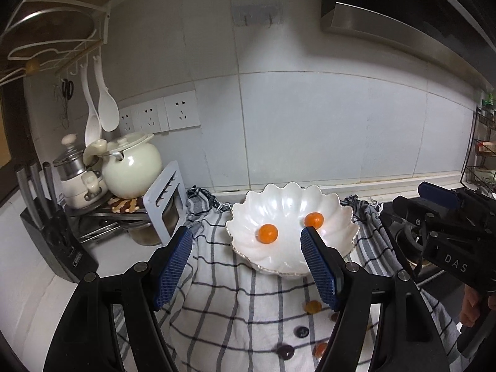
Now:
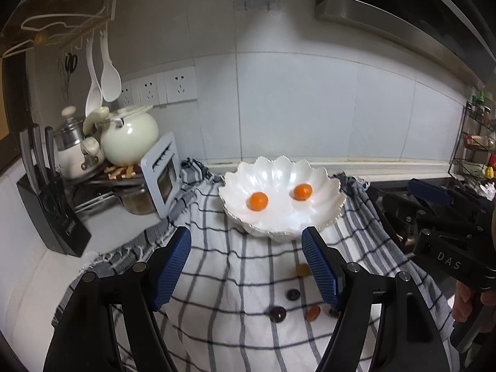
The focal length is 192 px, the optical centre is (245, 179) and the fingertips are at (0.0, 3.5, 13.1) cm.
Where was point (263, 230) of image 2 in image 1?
[273, 268]
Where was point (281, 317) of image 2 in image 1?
[289, 355]
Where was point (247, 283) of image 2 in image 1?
[255, 321]
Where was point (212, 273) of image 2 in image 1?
[221, 310]
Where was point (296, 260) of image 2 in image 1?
[306, 296]
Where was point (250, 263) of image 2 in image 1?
[259, 300]
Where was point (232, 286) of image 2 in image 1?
[240, 325]
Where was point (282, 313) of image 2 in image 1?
[291, 351]
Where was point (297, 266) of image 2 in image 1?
[307, 302]
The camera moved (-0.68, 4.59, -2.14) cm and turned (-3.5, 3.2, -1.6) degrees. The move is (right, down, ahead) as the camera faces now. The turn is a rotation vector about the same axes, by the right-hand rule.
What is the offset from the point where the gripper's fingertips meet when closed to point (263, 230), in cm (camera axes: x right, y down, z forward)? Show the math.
Same point in image 1: (273, 268)
Lens distortion: too large to triangulate
Depth by eye: about 32.5 cm
Right of the camera: about 3.1 cm
Down from the camera: about 9.0 cm
Offset = (right, down, depth) - fingertips = (3.1, 9.0, 32.5) - (0.0, 3.5, 13.1) = (3.1, 5.5, 19.4) cm
Is that point where the fingertips would close? no
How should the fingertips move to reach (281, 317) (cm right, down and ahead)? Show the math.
Same point in image 1: (289, 355)
Lens distortion: too large to triangulate
Depth by eye: about 22.6 cm
Right of the camera: about 5.3 cm
Down from the camera: about 20.6 cm
Offset = (right, down, depth) - fingertips = (5.3, 20.6, 22.6) - (0.0, 3.5, 13.1) = (5.3, 17.1, 9.5) cm
Is that point where the fingertips would close? no
